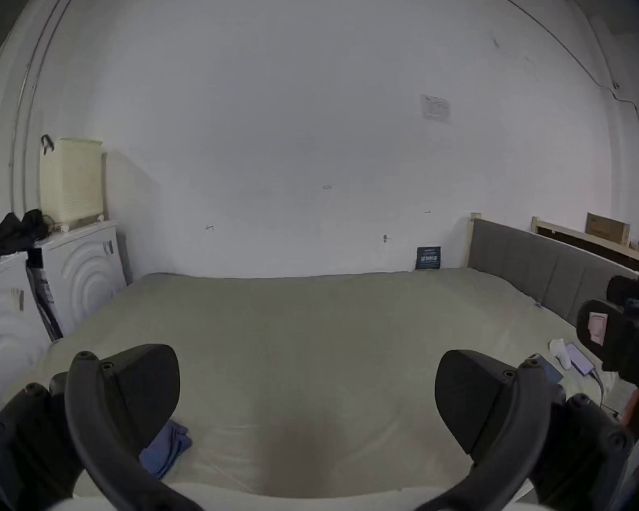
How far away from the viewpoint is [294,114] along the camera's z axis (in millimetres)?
1031

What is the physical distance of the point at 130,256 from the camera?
3.740ft

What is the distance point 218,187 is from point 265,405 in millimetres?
1042

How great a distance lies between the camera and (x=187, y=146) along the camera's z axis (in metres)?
1.009

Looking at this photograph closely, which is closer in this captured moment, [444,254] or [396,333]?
[396,333]

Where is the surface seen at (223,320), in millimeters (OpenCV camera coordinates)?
(-348, 240, 774)

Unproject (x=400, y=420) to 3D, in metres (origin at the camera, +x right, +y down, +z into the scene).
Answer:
(0.179, 0.365, 0.404)

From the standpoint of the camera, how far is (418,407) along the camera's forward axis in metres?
0.431

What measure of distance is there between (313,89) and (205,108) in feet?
1.917

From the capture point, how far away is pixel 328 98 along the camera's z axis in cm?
102.1

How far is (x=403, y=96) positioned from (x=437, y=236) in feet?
2.845

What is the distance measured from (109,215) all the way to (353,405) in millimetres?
1644

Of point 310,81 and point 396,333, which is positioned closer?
point 396,333

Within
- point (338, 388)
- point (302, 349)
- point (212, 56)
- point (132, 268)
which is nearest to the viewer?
point (338, 388)

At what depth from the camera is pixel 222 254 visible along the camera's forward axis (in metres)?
1.203

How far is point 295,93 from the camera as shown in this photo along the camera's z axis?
99.5cm

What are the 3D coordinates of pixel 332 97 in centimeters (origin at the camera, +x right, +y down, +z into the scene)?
(7.3, -83.0, 102.0)

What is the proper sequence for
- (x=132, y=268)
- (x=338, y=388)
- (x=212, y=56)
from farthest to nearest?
1. (x=132, y=268)
2. (x=212, y=56)
3. (x=338, y=388)

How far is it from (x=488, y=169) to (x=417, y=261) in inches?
33.07

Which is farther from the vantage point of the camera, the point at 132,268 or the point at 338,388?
the point at 132,268

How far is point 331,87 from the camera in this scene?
100.1cm

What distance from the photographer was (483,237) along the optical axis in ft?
3.726

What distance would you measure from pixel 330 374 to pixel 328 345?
0.120m
